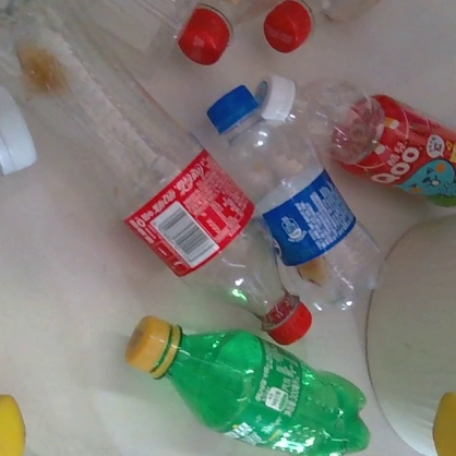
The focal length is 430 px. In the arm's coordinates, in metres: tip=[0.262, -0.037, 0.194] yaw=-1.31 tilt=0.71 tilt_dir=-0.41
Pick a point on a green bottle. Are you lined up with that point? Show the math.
Green bottle: pixel (248, 388)
Going straight down, the gripper lands at: (86, 342)
Error right in the picture ≈ 0.076 m
Error up in the picture ≈ -0.024 m
Picture right, in the arm's axes = (cos(yaw), sin(yaw)) = (cos(-1.31), sin(-1.31)) = (0.258, -0.966)
Picture up, in the arm's axes = (-sin(yaw), cos(yaw)) = (0.966, 0.258)
Move = error right × picture right + error up × picture up = 0.076 × (0.258, -0.966) + (-0.024) × (0.966, 0.258) = (-0.004, -0.080) m
New position = tip + move = (0.262, -0.037) + (-0.004, -0.080) = (0.258, -0.117) m
Length of the move = √((-0.004)² + (-0.080)²) = 0.080 m
Lined up (within 0.02 m)? 0.080 ≥ 0.02, so no
